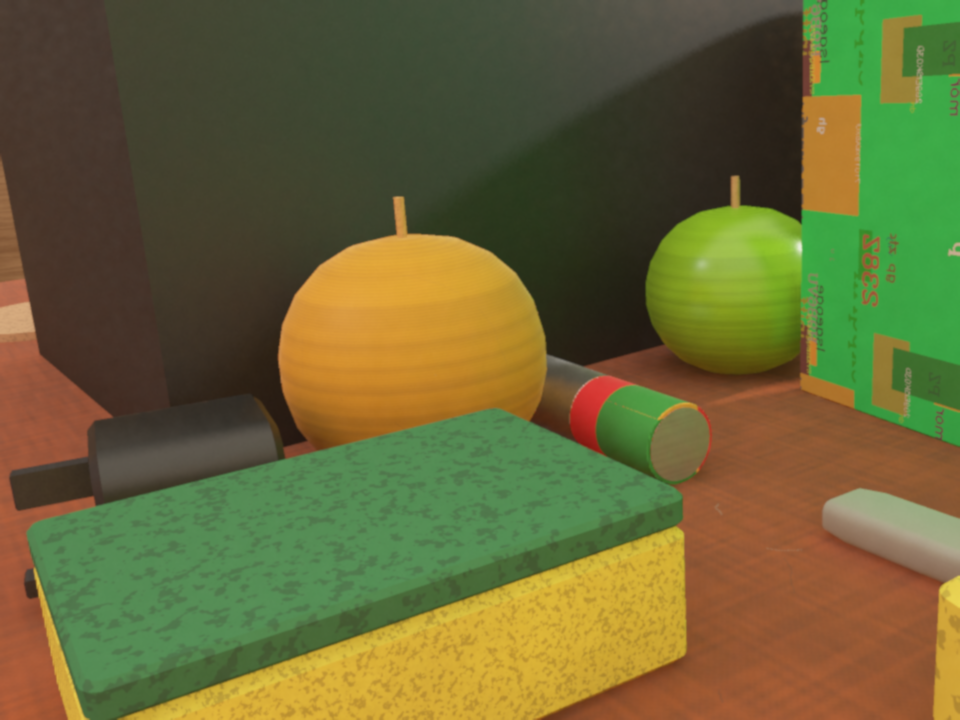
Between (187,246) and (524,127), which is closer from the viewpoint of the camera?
(187,246)

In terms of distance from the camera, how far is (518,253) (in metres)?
0.34

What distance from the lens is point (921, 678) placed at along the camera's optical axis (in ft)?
0.55

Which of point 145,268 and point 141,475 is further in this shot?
point 145,268

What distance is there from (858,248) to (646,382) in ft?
0.28

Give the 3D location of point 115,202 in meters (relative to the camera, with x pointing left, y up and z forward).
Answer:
(0.103, 0.044, 0.284)

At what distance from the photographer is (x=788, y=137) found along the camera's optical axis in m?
0.40

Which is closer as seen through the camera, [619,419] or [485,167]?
[619,419]

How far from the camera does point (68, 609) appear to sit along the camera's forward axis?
0.473 ft

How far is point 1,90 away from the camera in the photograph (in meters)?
0.39

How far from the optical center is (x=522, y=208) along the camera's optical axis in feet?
1.10

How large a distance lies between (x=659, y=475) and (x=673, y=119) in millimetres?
167

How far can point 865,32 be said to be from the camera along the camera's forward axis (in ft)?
0.88

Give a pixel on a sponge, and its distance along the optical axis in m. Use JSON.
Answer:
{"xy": [370, 583], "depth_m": 0.145}

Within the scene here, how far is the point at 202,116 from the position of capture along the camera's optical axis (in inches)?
10.70

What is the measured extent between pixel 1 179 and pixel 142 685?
274.7 cm

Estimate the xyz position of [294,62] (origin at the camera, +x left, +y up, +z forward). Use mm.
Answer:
(52, 84, 283)

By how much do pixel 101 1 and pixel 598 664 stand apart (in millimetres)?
203
